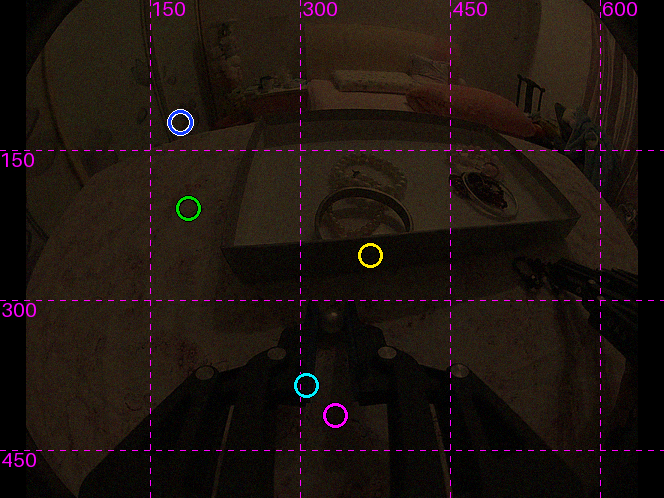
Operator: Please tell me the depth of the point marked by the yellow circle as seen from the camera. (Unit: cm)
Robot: About 13.1 centimeters
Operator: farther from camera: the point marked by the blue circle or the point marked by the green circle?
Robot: The point marked by the blue circle
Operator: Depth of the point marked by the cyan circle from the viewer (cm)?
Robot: About 6.5 centimeters
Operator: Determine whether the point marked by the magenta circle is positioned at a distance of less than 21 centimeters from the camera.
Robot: Yes
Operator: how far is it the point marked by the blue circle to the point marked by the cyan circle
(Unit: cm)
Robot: About 173.7 centimeters
